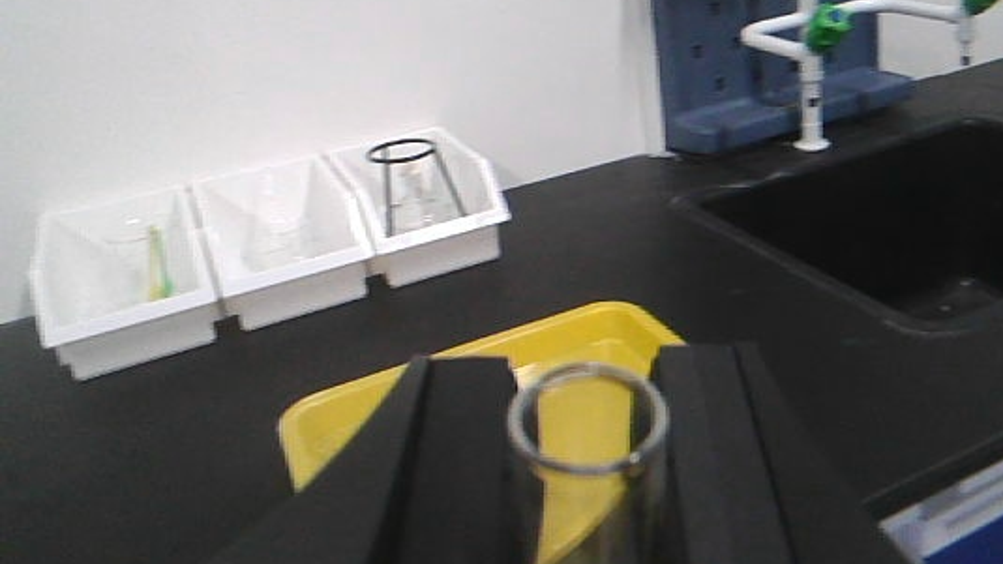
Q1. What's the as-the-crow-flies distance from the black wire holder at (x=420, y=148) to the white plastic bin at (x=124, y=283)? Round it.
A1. Approx. 14 inches.

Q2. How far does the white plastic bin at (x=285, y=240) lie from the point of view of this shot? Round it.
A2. Approx. 45 inches.

